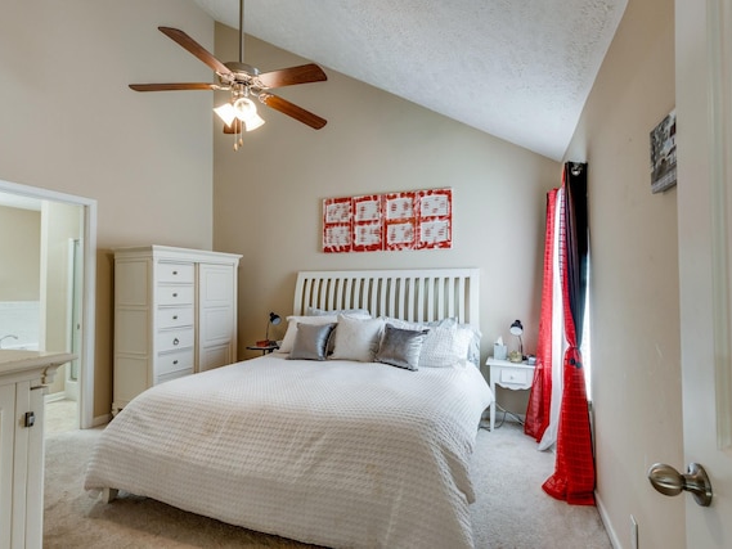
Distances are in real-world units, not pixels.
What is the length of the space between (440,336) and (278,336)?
2.18 meters

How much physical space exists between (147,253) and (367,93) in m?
2.74

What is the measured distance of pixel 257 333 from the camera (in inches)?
187

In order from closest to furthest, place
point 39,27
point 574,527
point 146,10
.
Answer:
1. point 574,527
2. point 39,27
3. point 146,10

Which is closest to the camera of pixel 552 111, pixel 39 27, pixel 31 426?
pixel 31 426

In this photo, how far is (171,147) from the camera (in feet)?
14.5

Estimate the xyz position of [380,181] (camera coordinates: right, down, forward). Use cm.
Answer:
(15, -99, 420)

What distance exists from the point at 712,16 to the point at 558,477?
2.57 metres

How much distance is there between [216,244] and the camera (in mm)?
4964

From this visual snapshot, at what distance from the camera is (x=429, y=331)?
3.31 m

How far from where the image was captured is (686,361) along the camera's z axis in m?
0.70

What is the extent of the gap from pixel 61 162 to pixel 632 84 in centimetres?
413

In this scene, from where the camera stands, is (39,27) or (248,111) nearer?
(248,111)

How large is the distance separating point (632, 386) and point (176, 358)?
3.66 meters

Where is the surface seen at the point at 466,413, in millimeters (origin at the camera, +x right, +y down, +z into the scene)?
(569, 789, 2235)

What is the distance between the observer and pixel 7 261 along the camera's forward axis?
486cm

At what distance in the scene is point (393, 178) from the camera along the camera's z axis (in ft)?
13.6

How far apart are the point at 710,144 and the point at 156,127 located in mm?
4770

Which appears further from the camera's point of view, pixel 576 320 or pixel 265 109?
pixel 265 109

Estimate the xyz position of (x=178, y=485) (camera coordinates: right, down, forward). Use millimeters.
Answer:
(-969, 1088, 2032)

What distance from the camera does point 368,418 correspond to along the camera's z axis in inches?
74.9

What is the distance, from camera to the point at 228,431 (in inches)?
79.8

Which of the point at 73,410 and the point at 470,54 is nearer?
the point at 470,54
